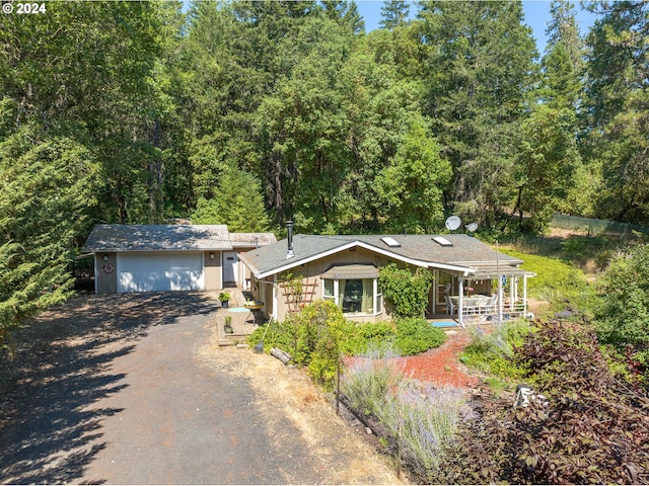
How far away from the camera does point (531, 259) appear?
26.4m

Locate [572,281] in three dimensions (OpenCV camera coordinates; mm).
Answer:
(12553, 1977, 21375)

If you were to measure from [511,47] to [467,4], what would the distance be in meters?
5.00

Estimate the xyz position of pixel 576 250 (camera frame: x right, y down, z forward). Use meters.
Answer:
(16.57, 0.50, 27.77)

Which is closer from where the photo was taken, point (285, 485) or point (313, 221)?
point (285, 485)

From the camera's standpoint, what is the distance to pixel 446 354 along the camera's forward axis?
12.9 meters

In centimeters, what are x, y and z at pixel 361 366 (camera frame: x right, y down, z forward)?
(87, 289, 989)

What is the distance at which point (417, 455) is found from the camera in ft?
22.0

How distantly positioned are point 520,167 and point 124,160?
25990mm

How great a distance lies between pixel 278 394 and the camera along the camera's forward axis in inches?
400

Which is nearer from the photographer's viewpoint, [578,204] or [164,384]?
[164,384]

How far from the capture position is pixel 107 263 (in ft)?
72.7

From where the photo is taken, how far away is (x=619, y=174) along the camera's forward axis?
23.6 meters

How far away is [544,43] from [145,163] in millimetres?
45316

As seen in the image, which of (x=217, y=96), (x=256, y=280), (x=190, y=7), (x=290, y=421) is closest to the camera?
(x=290, y=421)

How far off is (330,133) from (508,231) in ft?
56.1

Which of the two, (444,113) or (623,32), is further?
(444,113)

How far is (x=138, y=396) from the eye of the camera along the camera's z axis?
9.87 meters

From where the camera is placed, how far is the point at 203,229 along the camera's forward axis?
25.8 meters

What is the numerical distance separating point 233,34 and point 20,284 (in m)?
34.9

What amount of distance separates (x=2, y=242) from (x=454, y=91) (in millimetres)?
31629

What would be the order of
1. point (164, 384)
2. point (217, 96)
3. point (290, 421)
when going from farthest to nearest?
1. point (217, 96)
2. point (164, 384)
3. point (290, 421)

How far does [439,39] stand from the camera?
34.2m
